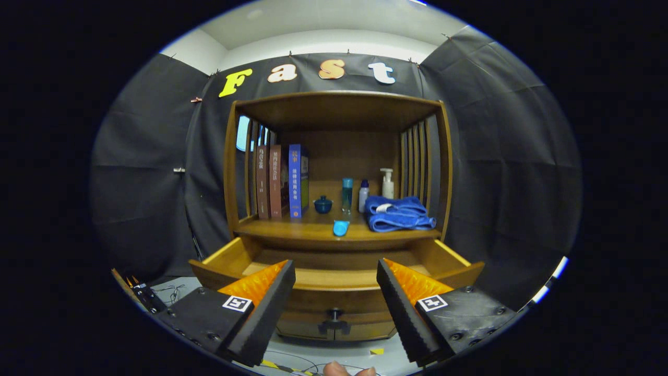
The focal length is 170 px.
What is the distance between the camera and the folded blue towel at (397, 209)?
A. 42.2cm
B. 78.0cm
A. 42.2cm
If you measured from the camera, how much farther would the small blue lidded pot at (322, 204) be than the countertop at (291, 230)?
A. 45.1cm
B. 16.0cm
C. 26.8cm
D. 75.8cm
B. 16.0cm
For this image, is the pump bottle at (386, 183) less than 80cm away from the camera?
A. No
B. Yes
B. Yes
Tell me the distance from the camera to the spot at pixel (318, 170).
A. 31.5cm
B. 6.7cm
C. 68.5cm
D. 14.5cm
C. 68.5cm
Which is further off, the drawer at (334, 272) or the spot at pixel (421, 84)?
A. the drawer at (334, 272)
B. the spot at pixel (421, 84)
B. the spot at pixel (421, 84)
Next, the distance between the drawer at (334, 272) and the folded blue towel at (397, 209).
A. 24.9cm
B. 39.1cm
A. 24.9cm
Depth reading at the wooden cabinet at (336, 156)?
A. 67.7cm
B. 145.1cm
A. 67.7cm
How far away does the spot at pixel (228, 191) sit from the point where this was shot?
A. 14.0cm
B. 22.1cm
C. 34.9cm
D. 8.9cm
C. 34.9cm
